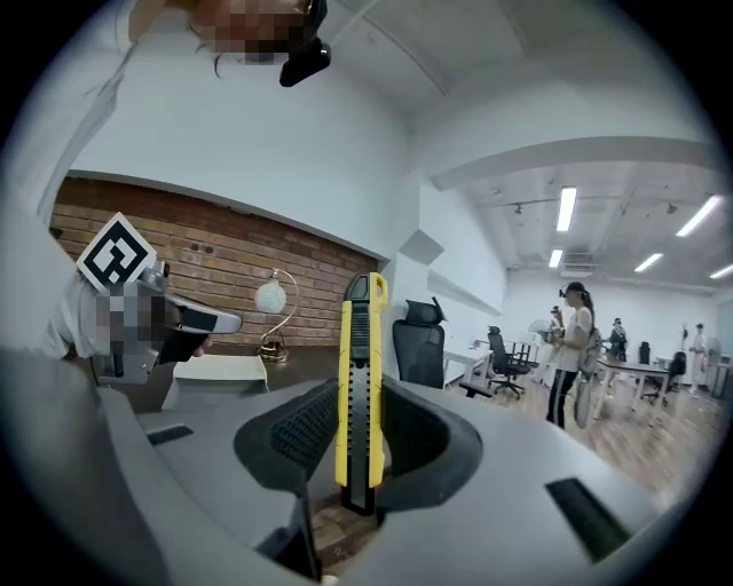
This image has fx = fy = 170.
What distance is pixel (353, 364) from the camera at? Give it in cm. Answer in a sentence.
The distance between the lens and pixel (353, 364) is 10.9 cm.
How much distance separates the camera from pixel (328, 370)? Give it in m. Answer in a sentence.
Pixel (328, 370) lies at roughly 0.727 m from the camera.
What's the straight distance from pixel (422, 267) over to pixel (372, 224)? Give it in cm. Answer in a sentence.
From pixel (422, 267) to pixel (372, 224) it is 55.3 cm.
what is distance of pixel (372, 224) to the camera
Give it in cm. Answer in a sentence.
From where the picture was taken, pixel (372, 224) is about 109.9 cm away.
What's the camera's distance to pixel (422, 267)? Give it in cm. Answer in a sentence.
Seen from the camera, pixel (422, 267) lies at a depth of 137.0 cm.
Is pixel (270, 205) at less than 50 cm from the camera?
No
